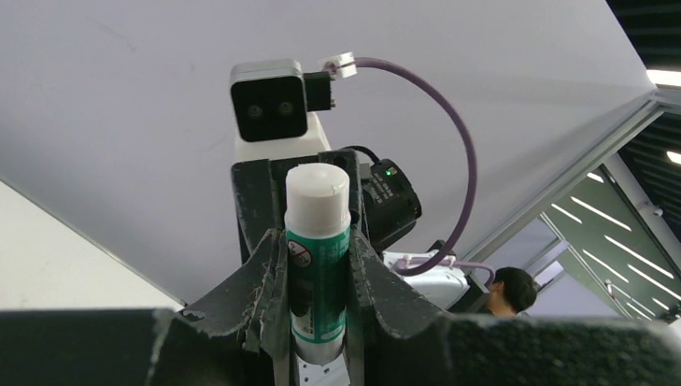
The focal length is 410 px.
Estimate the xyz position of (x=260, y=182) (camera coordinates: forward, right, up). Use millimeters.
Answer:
(220, -44, 6)

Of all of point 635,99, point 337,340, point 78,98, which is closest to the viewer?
point 337,340

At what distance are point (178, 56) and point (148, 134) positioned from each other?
5.49 inches

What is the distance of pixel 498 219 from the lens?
2.708 ft

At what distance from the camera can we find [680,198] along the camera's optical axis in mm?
3740

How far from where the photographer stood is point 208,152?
69.4cm

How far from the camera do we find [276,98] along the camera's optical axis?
23.3cm

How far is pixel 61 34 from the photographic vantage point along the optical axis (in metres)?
0.595

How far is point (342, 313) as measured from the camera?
13.3 cm

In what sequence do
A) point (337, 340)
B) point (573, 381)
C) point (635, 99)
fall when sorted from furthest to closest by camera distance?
point (635, 99) → point (337, 340) → point (573, 381)

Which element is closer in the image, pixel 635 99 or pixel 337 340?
pixel 337 340

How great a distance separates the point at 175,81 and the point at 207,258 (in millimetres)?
327

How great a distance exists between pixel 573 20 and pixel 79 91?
82.3 centimetres

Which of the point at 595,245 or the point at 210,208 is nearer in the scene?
the point at 210,208

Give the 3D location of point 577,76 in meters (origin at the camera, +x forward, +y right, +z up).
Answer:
(0.734, 0.424, 0.209)

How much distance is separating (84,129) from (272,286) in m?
0.700

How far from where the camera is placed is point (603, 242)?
403.8cm

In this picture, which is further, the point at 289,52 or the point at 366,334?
the point at 289,52

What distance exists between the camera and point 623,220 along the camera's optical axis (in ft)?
13.050

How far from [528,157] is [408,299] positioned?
78.3 cm

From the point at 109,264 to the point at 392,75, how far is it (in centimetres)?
57.1

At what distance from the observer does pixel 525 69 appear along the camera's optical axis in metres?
0.714

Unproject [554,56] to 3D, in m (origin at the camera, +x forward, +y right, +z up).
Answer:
(0.712, 0.372, 0.237)
